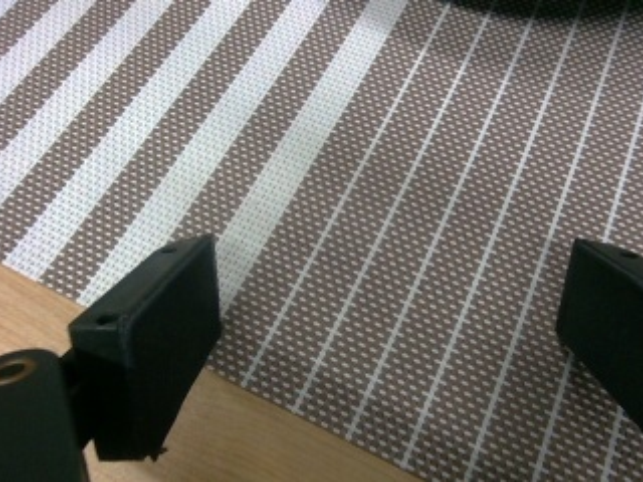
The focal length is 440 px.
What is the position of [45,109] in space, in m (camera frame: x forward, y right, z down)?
(0.131, -0.080, -0.038)

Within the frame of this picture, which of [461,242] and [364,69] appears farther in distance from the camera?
[364,69]

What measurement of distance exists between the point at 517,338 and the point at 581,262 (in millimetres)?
27

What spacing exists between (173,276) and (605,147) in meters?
0.115

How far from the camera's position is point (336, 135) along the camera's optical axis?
121 mm

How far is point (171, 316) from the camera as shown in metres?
0.072

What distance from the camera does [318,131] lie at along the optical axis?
0.122 m

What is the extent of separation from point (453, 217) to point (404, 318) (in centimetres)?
2.9

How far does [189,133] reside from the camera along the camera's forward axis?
0.409ft

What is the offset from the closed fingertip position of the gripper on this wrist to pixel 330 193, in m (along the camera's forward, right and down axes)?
(0.004, -0.012, -0.019)

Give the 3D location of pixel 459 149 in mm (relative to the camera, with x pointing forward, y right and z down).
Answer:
(118, 38, -25)

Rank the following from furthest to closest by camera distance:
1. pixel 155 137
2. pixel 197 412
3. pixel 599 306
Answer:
pixel 155 137 > pixel 197 412 > pixel 599 306

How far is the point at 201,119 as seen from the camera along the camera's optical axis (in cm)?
12.6

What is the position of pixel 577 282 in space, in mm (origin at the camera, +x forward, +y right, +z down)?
(81, 49, 8)

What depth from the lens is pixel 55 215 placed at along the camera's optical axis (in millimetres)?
118

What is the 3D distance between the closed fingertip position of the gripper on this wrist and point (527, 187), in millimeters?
45

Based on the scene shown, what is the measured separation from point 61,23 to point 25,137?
4.3 centimetres

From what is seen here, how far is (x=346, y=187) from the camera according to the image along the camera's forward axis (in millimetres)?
116

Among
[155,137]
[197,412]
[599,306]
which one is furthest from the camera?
[155,137]

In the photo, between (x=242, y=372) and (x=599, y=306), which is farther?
(x=242, y=372)

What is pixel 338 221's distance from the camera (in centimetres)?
11.3

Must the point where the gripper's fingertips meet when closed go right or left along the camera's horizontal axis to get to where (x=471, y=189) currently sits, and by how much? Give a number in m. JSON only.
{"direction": "right", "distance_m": 0.025}

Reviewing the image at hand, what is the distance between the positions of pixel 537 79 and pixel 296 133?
7.2 cm

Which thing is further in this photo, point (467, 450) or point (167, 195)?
point (167, 195)

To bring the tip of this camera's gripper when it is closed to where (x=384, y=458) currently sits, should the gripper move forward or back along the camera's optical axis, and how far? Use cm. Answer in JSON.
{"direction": "back", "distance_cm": 1.9}

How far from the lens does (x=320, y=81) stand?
0.128 metres

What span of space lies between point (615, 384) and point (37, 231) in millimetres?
135
